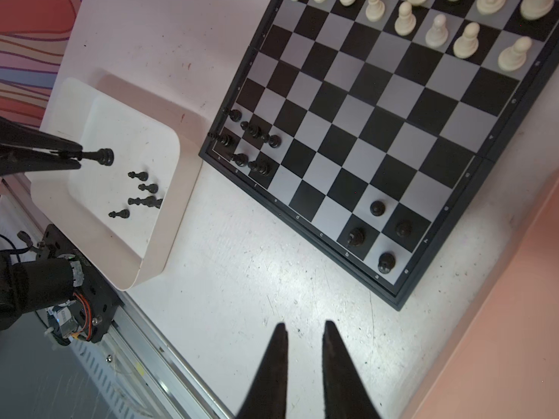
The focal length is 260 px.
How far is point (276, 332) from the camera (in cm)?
8.6
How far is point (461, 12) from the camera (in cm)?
19.7
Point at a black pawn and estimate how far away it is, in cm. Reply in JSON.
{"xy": [377, 206], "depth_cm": 20.9}
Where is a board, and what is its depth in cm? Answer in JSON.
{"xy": [395, 119], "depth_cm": 21.0}
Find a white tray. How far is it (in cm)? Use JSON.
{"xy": [127, 246], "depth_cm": 35.3}
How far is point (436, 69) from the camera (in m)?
0.20
